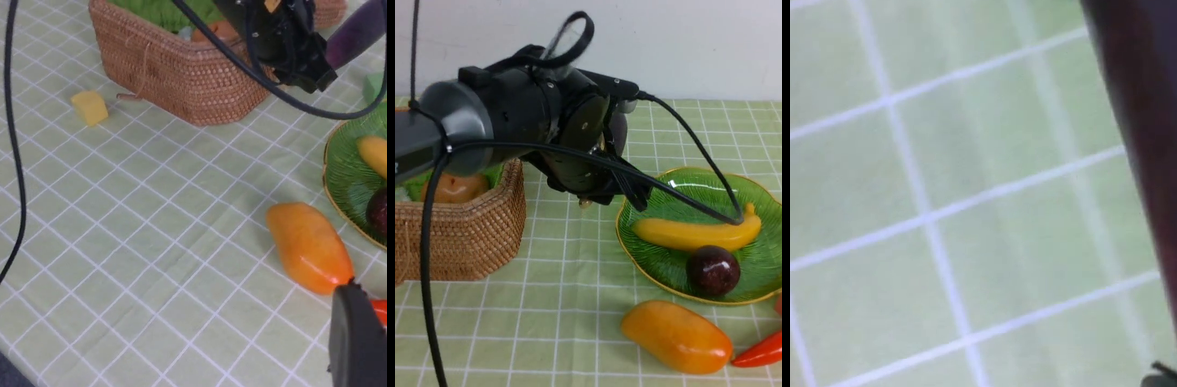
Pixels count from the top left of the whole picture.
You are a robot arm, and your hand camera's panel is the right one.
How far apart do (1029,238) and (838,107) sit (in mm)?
77

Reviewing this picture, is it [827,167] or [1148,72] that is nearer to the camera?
[1148,72]

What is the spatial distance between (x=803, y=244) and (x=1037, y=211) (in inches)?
2.97

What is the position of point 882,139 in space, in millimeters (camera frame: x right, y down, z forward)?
(-33, -18, 271)

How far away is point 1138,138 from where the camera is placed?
0.10 meters

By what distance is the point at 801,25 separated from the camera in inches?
11.04

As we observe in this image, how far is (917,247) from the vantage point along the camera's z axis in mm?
262

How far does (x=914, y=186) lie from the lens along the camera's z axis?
0.876 ft

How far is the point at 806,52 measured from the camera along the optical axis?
0.28 metres

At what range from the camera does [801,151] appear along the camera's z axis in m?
0.27

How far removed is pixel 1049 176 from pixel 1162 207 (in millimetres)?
169

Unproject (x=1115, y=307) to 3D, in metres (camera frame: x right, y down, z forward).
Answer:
(0.041, 0.036, 0.258)

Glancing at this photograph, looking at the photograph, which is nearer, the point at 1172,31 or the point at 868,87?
the point at 1172,31

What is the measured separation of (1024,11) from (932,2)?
0.03 meters

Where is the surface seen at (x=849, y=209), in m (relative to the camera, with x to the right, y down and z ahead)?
(-0.043, 0.005, 0.264)

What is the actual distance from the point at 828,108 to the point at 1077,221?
0.09m

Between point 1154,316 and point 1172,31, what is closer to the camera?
point 1172,31

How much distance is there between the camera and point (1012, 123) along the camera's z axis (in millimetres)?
273

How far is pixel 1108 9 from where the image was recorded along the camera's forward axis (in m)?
0.10

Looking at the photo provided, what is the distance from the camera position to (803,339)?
253 mm

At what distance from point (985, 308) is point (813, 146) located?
77 millimetres
